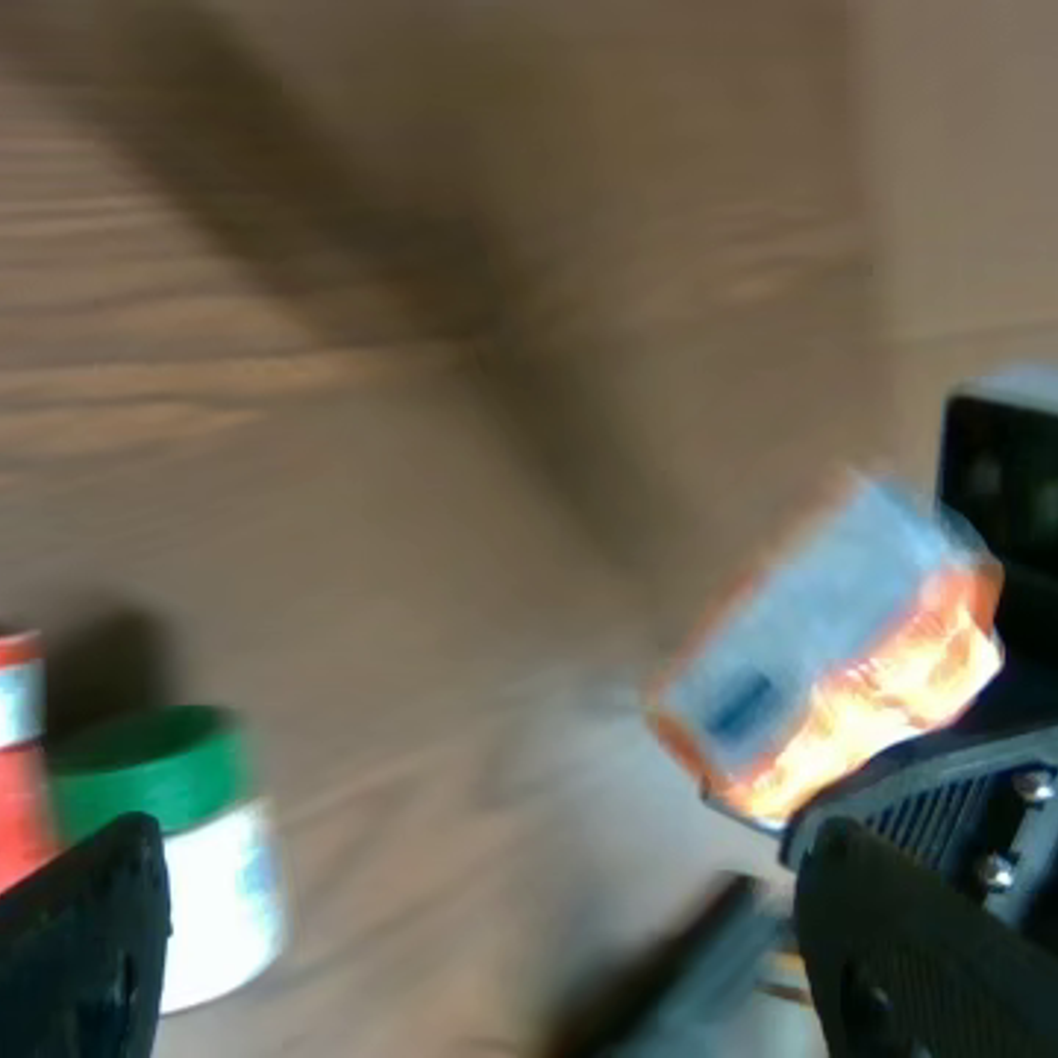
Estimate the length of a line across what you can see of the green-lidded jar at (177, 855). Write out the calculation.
Real span ≈ 9.5 cm
Endpoints: (131, 716), (223, 992)
Span in pixels = √((223 − 131)² + (992 − 716)²) = 291 px
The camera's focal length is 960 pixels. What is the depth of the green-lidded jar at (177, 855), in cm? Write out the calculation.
Depth = focal length × real span / span in pixels = 960 × 9.5 / 291 = 31.3 cm
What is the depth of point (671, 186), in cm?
59.9
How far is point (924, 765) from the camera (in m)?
0.174
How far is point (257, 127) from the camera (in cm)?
38.7
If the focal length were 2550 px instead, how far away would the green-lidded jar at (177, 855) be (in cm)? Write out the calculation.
Depth = focal length × real span / span in pixels = 2550 × 9.5 / 291 = 83.2 cm
